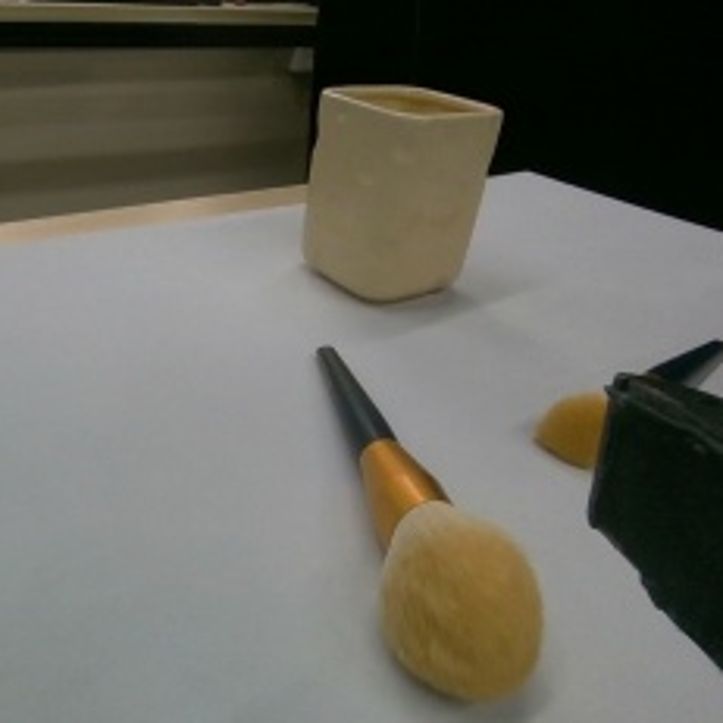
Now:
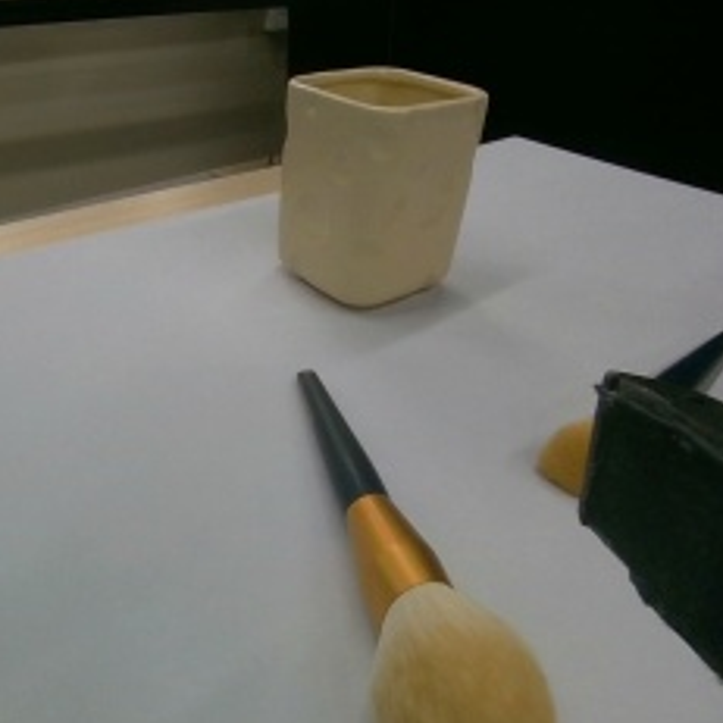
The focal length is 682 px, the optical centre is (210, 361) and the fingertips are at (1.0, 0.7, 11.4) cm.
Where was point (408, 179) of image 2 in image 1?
[427, 182]
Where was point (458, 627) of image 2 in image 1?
[460, 526]
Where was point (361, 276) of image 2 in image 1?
[379, 270]
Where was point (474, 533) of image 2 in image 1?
[475, 486]
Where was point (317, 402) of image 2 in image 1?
[336, 372]
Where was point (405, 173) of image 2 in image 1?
[424, 176]
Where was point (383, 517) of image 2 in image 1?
[393, 457]
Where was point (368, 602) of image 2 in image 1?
[377, 529]
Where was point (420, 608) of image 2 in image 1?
[426, 515]
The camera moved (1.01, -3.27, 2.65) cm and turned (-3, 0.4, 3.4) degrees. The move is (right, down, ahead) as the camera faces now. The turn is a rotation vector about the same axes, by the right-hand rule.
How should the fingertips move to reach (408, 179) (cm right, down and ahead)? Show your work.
In image 1: (427, 182)
Lens distortion: small
With the camera's turn undone = (427, 182) rotated by (3, -0.4, -3.4) degrees = (413, 131)
Parallax in y = 131 - 179 = -48 px
Pixels from centre = 131 - 361 = -230 px
Depth = (focal length · move down - pixels from centre · move ahead) / parallax = (682 · (-3.27) - (-230) · 2.65) / (-48) = (-2230.14 - (-609.5)) / (-48) = -1620.64 / (-48) = 33.8 cm
Right of the camera = (x - centre x) · depth / focal length = (408 - 210) · 33.8 / 682 = 9.8 cm
Down from the camera = (y - centre y) · depth / focal length = (179 - 361) · 33.8 / 682 = -9.0 cm
Offset = (right, down, depth) - fingertips = (9.8, -9.0, 33.8) - (1.0, 0.7, 11.4) = (8.8, -9.7, 22.4) cm
Between the fingers? no
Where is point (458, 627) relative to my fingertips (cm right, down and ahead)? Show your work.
In image 1: (460, 526)
Lens distortion: small
With the camera's turn undone = (460, 526) rotated by (3, -0.4, -3.4) degrees = (460, 474)
Parallax in y = 474 - 627 = -153 px
Pixels from centre = 474 - 361 = 113 px
Depth = (focal length · move down - pixels from centre · move ahead) / parallax = (682 · (-3.27) - 113 · 2.65) / (-153) = (-2230.14 - 299.45) / (-153) = -2529.59 / (-153) = 16.5 cm
Right of the camera = (x - centre x) · depth / focal length = (458 - 210) · 16.5 / 682 = 6.0 cm
Down from the camera = (y - centre y) · depth / focal length = (627 - 361) · 16.5 / 682 = 6.4 cm
Offset = (right, down, depth) - fingertips = (6.0, 6.4, 16.5) - (1.0, 0.7, 11.4) = (5.0, 5.7, 5.1) cm
Between the fingers? no
